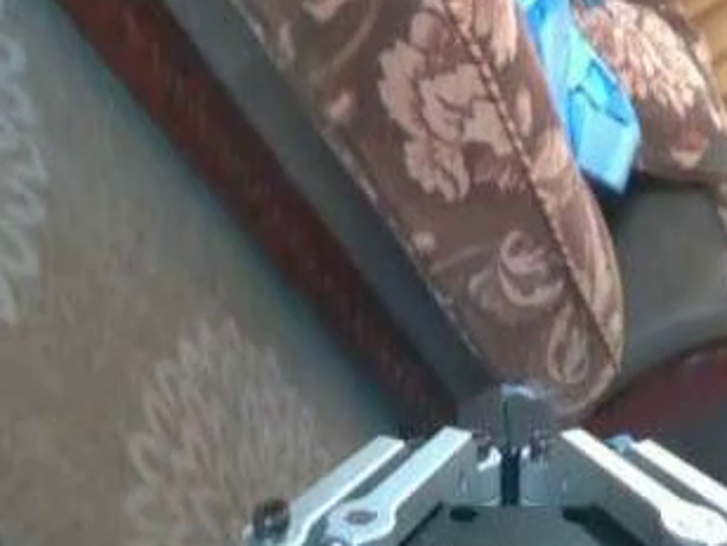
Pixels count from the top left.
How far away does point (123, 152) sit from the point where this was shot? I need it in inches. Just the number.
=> 37.5
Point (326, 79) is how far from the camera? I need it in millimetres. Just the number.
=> 768
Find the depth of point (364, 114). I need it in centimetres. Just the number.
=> 79.7
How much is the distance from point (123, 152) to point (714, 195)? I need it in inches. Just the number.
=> 37.9
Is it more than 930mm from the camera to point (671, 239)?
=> yes
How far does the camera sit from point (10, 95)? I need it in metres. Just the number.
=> 0.825
